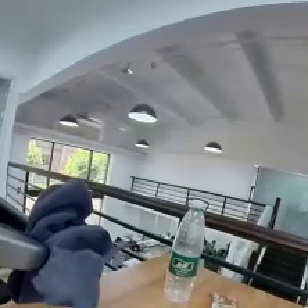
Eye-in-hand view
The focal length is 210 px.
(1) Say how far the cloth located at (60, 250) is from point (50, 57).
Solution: 314.8cm.
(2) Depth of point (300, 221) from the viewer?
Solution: 476.3cm.
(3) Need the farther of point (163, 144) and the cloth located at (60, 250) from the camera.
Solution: Point (163, 144).
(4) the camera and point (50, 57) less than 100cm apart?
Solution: No.
